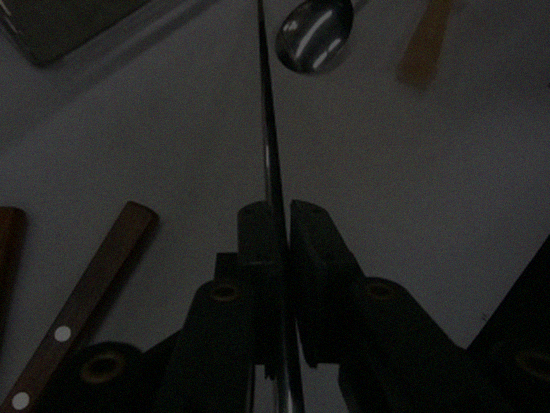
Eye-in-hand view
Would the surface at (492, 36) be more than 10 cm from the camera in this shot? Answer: yes
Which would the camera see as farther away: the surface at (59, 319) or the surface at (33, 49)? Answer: the surface at (33, 49)
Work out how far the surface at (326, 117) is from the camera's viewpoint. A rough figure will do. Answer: 20 cm
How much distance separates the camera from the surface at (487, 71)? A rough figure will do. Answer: 23 cm
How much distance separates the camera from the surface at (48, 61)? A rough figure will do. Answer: 19 cm
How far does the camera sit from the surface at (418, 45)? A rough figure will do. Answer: 21 cm
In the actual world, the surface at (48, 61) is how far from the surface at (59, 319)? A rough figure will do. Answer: 13 cm
